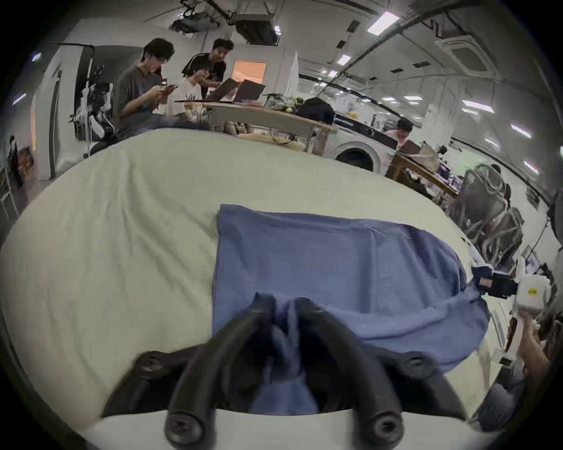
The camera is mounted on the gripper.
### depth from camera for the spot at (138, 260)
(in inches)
~5.9 inches

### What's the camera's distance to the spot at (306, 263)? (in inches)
~8.3 inches

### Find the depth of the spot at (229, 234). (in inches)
~8.6 inches

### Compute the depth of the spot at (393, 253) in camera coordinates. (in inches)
~10.7 inches

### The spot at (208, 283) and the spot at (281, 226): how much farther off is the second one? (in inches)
~3.8 inches

